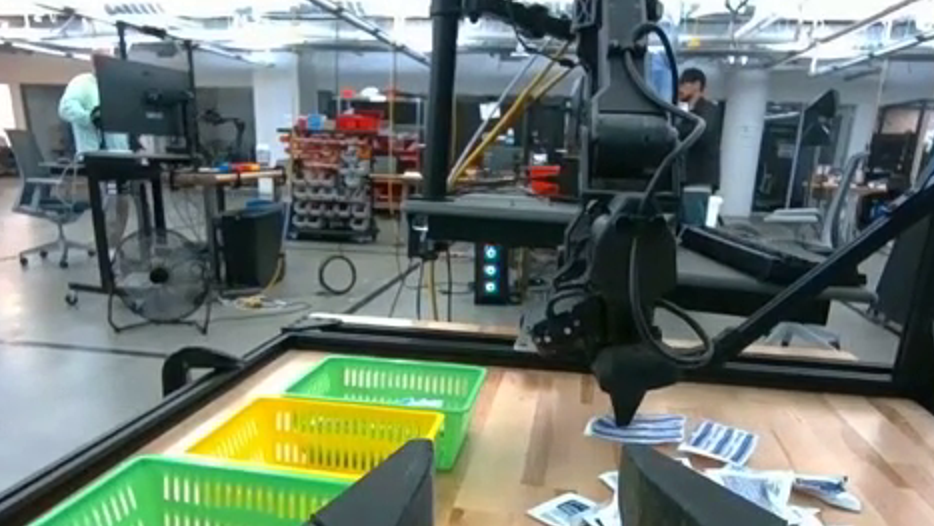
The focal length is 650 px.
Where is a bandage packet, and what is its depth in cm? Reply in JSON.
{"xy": [719, 441], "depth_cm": 60.3}
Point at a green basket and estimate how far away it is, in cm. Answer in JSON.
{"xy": [403, 383], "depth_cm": 60.5}
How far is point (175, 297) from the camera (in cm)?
362.3
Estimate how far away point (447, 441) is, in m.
0.516
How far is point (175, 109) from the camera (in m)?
3.716
